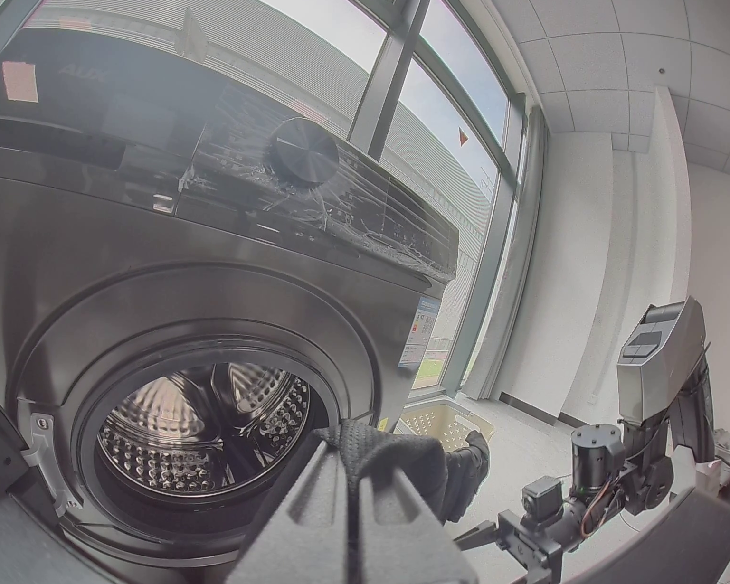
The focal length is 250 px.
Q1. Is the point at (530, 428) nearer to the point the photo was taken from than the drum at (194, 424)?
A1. No.

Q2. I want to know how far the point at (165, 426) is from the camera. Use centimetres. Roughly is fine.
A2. Around 40cm.

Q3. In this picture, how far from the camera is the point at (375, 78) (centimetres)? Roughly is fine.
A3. Around 92cm.

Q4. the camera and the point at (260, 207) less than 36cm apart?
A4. Yes.

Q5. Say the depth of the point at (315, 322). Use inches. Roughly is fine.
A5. Around 10in.

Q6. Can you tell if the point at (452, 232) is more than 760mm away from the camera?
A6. No.

